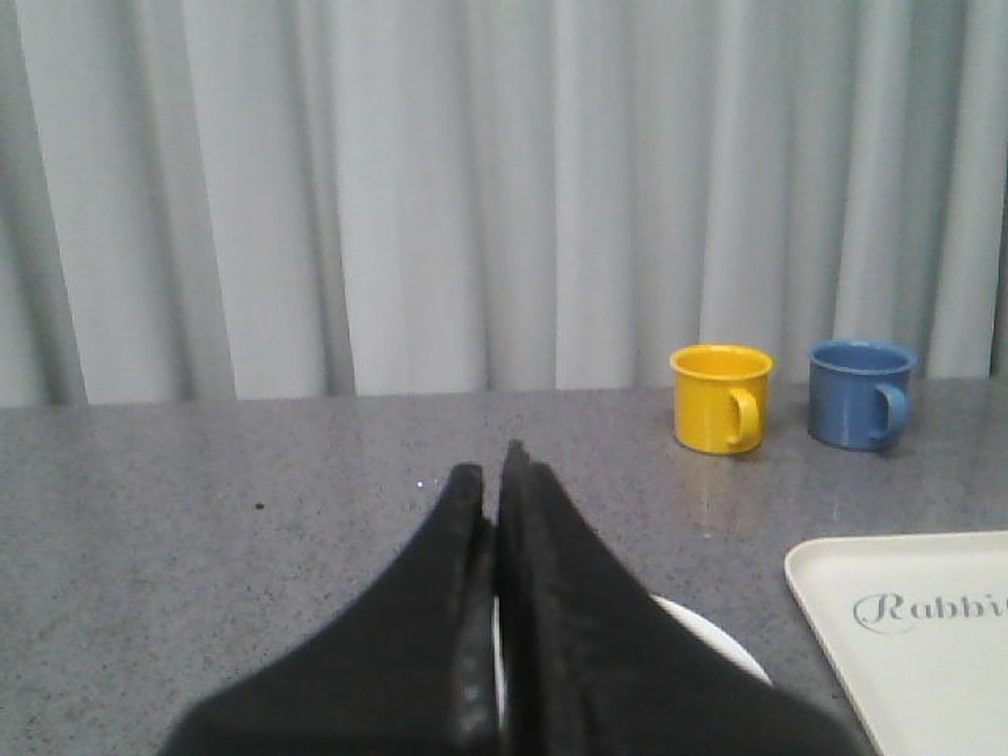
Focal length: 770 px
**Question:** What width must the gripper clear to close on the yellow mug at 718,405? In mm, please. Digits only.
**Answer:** 67

